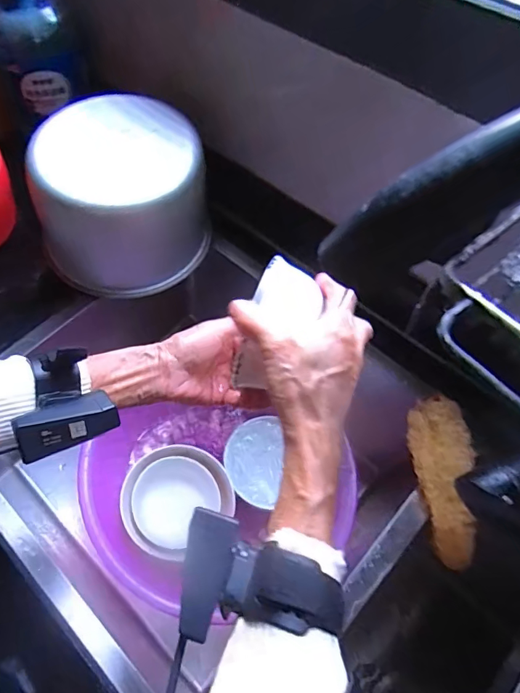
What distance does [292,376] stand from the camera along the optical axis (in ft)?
0.986

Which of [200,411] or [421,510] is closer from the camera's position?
[421,510]

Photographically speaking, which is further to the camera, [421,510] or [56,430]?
[421,510]

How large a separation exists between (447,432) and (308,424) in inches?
10.66

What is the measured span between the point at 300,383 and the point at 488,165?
0.489 ft

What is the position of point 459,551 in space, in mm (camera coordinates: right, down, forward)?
(183, 201, 480)

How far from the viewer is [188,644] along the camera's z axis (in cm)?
25.3

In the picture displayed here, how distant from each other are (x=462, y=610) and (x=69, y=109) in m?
0.873

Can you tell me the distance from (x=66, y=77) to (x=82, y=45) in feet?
0.154

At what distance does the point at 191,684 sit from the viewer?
24.1cm

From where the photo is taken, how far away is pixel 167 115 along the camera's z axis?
547mm

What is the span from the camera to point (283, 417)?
29.9 cm

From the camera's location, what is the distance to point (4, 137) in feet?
2.190

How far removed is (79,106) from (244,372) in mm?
424

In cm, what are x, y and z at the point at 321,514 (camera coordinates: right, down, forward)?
(3.0, 9.5, 26.3)

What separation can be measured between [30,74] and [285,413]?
611 millimetres

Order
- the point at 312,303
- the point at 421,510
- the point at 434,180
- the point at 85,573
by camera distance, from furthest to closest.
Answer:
the point at 85,573 > the point at 421,510 > the point at 312,303 > the point at 434,180

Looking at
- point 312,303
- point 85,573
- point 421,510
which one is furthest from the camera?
point 85,573

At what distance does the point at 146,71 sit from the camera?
62.3 centimetres

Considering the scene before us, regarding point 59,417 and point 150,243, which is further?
point 150,243

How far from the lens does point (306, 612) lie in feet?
0.759

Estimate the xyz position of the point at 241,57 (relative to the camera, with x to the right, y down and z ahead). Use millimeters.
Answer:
(-31, -340, 550)

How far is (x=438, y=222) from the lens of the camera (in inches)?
9.50
